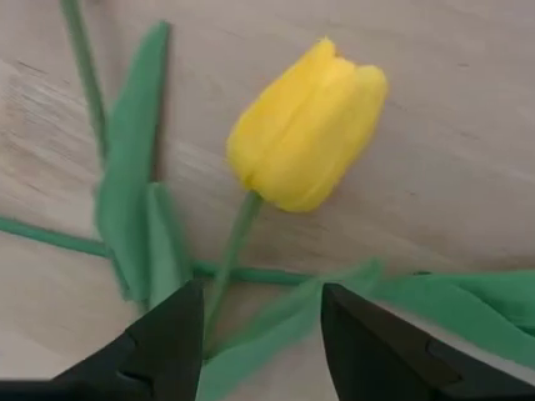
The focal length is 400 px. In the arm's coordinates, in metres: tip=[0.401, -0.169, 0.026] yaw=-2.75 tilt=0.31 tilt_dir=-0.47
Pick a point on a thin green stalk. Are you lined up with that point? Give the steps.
Thin green stalk: at (79, 38)
Spot straight below the gripper: (274, 272)
Gap right in the image ≈ -0.067 m
Gap up in the image ≈ 0.079 m
Image right, in the arm's axes = (cos(yaw), sin(yaw)) = (cos(-2.75), sin(-2.75)) = (-0.924, -0.382)
Image up, in the arm's axes = (-sin(yaw), cos(yaw)) = (0.382, -0.924)
Move = gap right × image right + gap up × image up = -0.067 × (-0.924, -0.382) + 0.079 × (0.382, -0.924) = (0.092, -0.047) m
Target = tip + move = (0.401, -0.169) + (0.092, -0.047) = (0.493, -0.216) m
Length of the move = √(0.092² + (-0.047)²) = 0.103 m
Lined up (within 0.02 m)? 0.103 ≥ 0.02, so no
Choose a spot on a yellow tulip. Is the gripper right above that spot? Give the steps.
Yellow tulip: at (301, 133)
Spot straight below the gripper: (274, 272)
Gap right in the image ≈ 0.009 m
Gap up in the image ≈ 0.043 m
Image right, in the arm's axes = (cos(yaw), sin(yaw)) = (cos(-2.75), sin(-2.75)) = (-0.924, -0.382)
Image up, in the arm's axes = (-sin(yaw), cos(yaw)) = (0.382, -0.924)
Move = gap right × image right + gap up × image up = 0.009 × (-0.924, -0.382) + 0.043 × (0.382, -0.924) = (0.008, -0.043) m
Target = tip + move = (0.401, -0.169) + (0.008, -0.043) = (0.409, -0.212) m
Length of the move = √(0.008² + (-0.043)²) = 0.044 m
Lined up (within 0.02 m)? 0.044 ≥ 0.02, so no
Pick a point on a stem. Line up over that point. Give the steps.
Stem: at (251, 204)
Spot straight below the gripper: (274, 272)
Gap right in the image ≈ -0.008 m
Gap up in the image ≈ 0.023 m
Image right, in the arm's axes = (cos(yaw), sin(yaw)) = (cos(-2.75), sin(-2.75)) = (-0.924, -0.382)
Image up, in the arm's axes = (-sin(yaw), cos(yaw)) = (0.382, -0.924)
Move = gap right × image right + gap up × image up = -0.008 × (-0.924, -0.382) + 0.023 × (0.382, -0.924) = (0.016, -0.018) m
Target = tip + move = (0.401, -0.169) + (0.016, -0.018) = (0.417, -0.187) m
Length of the move = √(0.016² + (-0.018)²) = 0.024 m
Lined up to begin with (within 0.02 m)? 0.024 ≥ 0.02, so no
